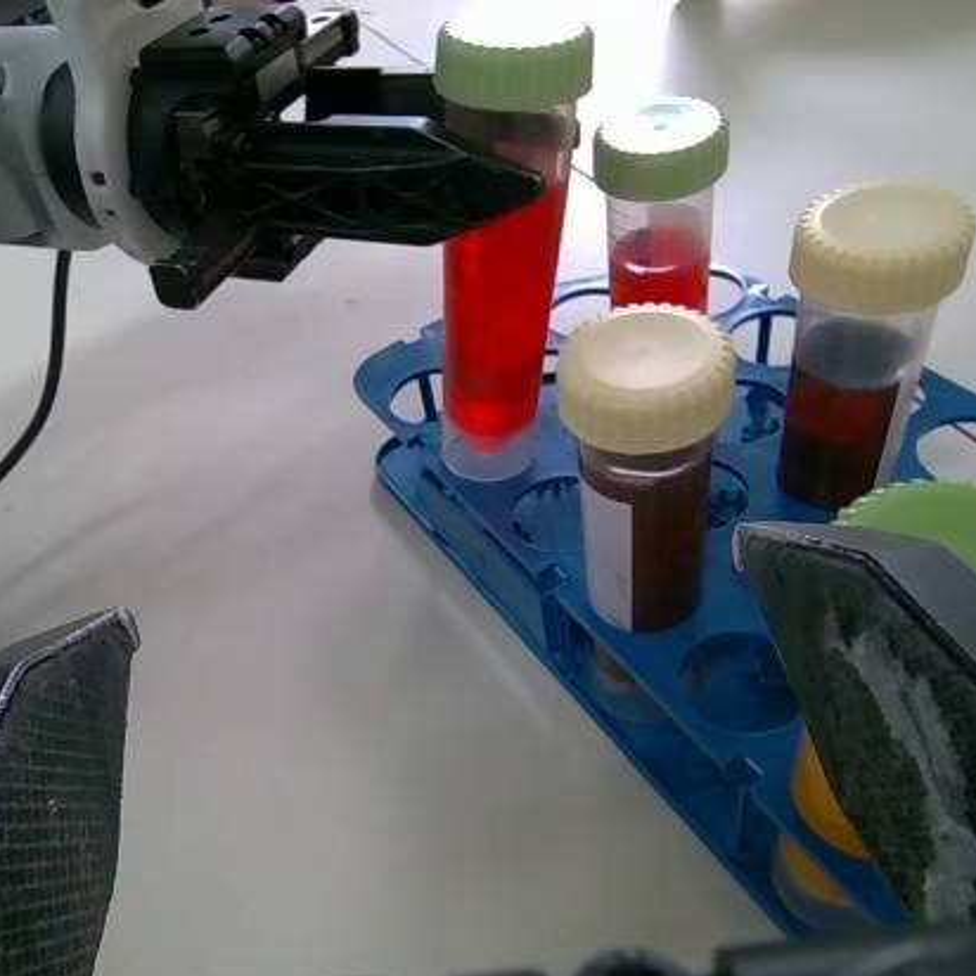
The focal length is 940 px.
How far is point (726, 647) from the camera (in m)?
0.22
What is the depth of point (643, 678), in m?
0.22
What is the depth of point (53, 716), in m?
0.08
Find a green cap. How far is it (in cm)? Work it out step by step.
Location: (662, 152)
Edges: (595, 149), (728, 149)
Size in the image = 728 - 595 = 133 px
True size ~ 3.2 cm
Distance from the camera = focal length * true size / size in the image = 940 * 3.2 / 133 = 22.6 cm
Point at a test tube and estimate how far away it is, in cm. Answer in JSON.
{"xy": [882, 247], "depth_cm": 18.8}
